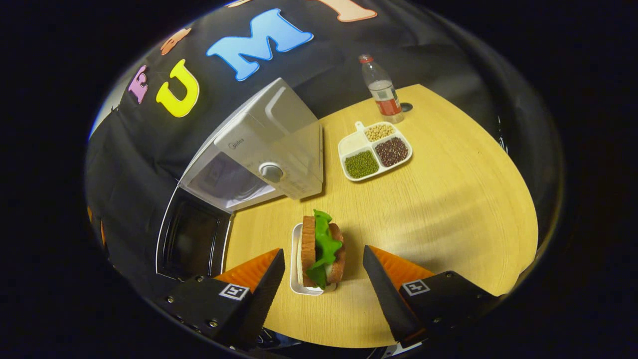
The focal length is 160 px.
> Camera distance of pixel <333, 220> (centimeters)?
Approximately 30.2 centimeters.
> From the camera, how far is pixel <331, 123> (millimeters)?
Pixel <331, 123> sits about 517 millimeters away.
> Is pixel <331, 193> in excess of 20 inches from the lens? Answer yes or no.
No.
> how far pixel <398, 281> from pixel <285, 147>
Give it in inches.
Close to 10.6 inches.
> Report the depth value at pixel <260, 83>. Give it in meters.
I'd say 0.453 meters.
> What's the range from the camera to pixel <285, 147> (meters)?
Looks like 0.271 meters.
